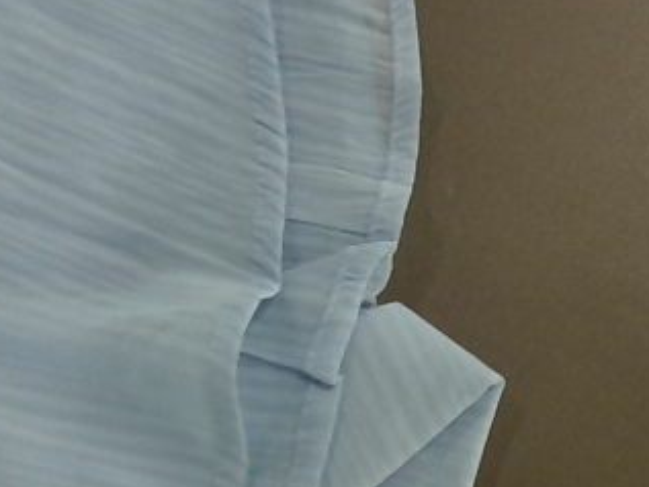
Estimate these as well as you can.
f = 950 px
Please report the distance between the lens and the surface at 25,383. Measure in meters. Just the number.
0.265
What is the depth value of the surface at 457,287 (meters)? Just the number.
0.266
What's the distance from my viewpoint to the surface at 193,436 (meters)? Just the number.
0.258
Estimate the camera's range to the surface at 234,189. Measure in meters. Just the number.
0.277
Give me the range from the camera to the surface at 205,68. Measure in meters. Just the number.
0.287
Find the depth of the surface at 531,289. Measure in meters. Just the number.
0.264
